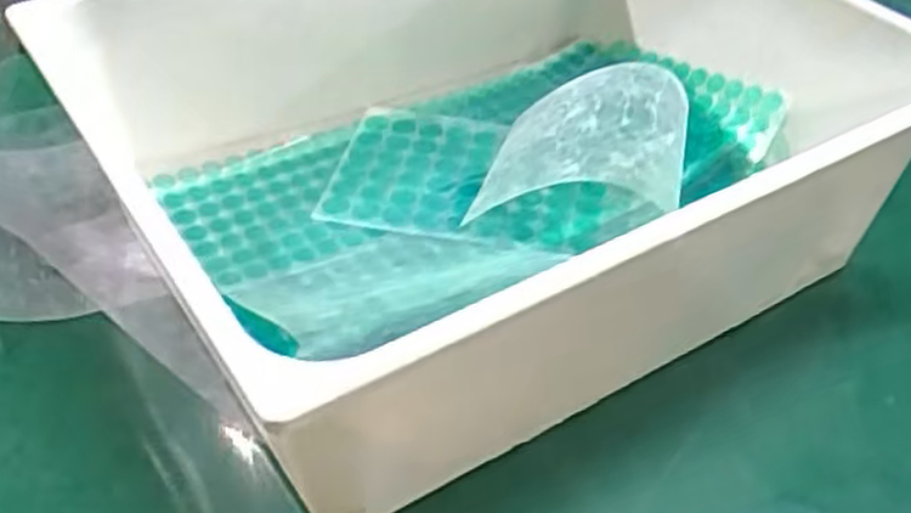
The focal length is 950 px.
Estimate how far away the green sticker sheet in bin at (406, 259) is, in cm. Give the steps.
Endpoints: (210, 280), (782, 98)
Physical size ≈ 31.3 cm
Size in pixels = √((782 - 210)² + (280 - 98)²) = 600 px
Depth = focal length · physical size / size in pixels = 950 · 31.3 / 600 = 49.6 cm
